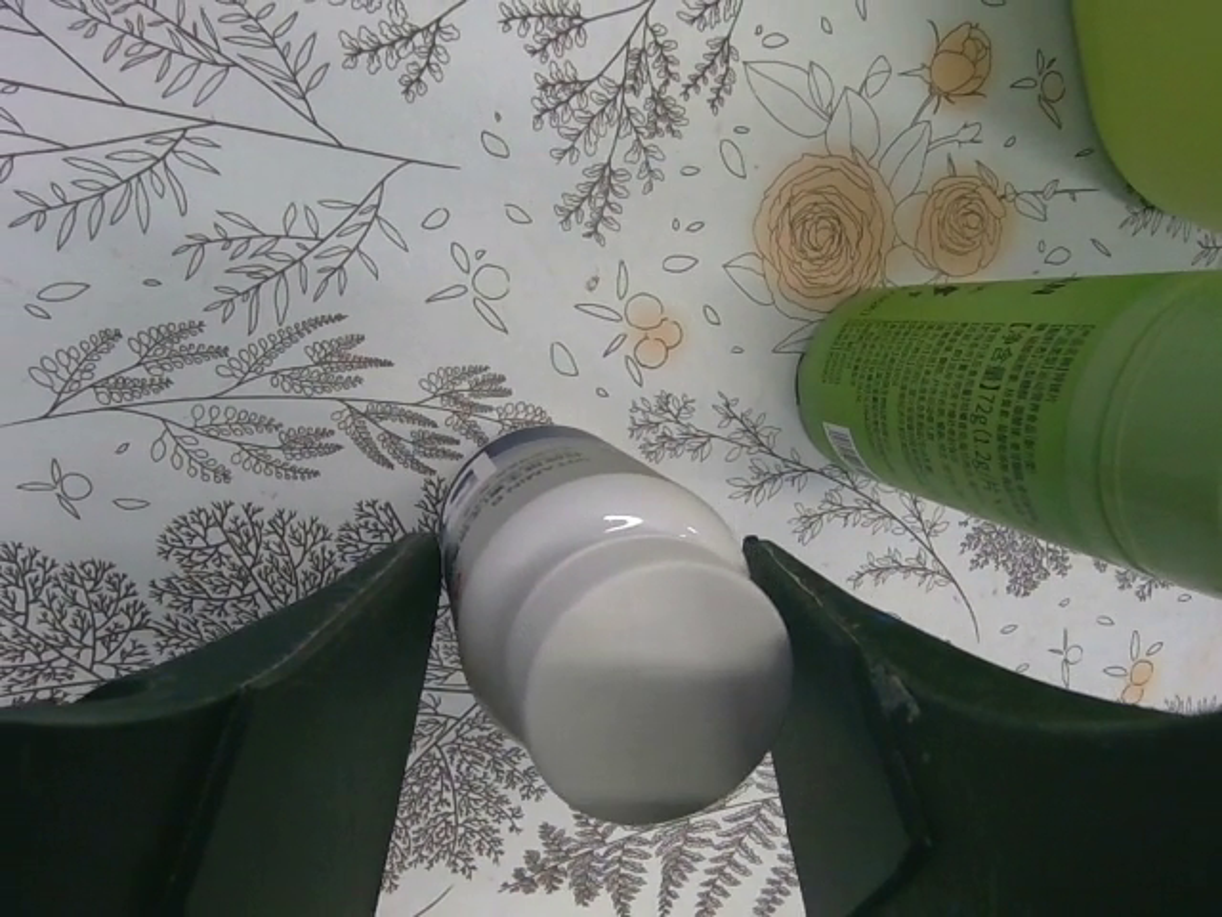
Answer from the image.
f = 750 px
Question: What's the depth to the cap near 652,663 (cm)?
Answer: 9.6 centimetres from the camera.

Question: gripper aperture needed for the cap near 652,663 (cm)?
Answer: 3.8 centimetres or so.

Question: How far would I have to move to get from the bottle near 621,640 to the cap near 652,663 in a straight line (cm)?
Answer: Estimated: 0.5 centimetres.

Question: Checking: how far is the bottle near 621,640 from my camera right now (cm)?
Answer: The bottle near 621,640 sits about 9.4 centimetres away.

